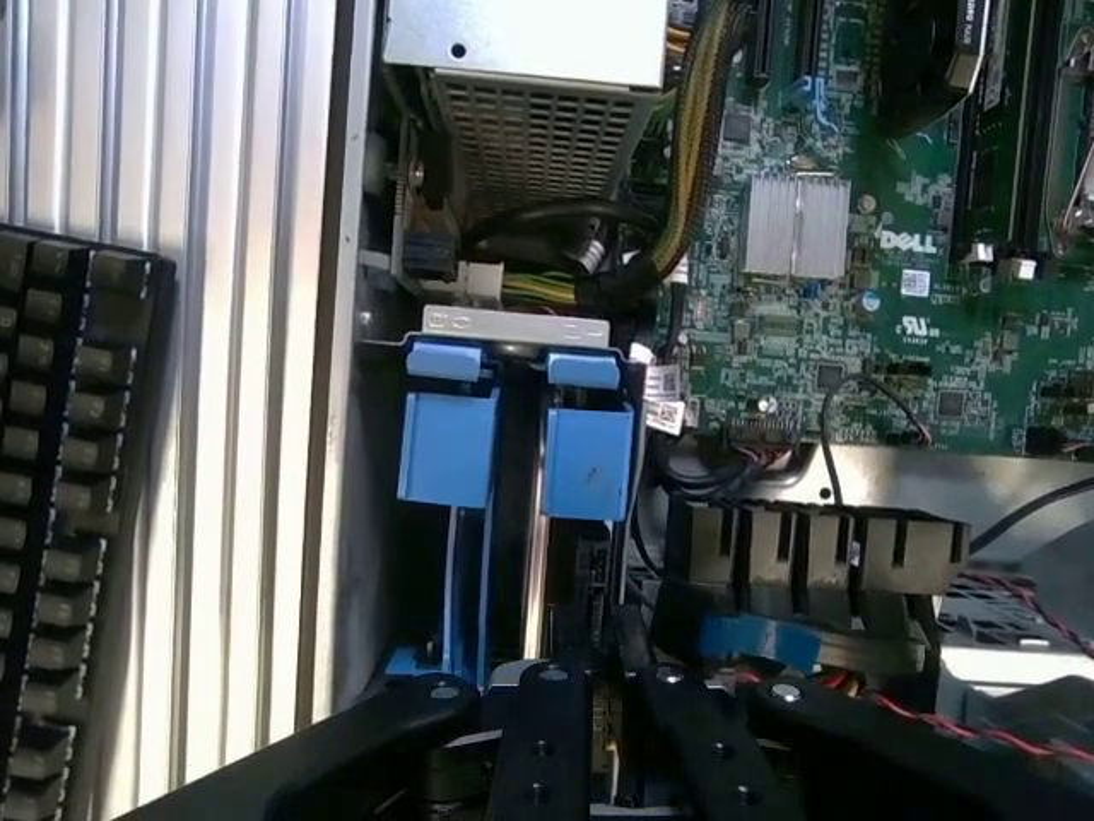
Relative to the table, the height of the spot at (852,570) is 8.7 centimeters.
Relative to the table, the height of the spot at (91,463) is 3.9 centimeters.
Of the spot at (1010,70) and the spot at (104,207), the spot at (1010,70) is higher.
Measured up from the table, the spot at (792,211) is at 2.3 centimeters.
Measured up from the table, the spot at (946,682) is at 9.4 centimeters.
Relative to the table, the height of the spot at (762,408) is 2.3 centimeters.
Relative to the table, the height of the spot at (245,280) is 0.0 centimeters.
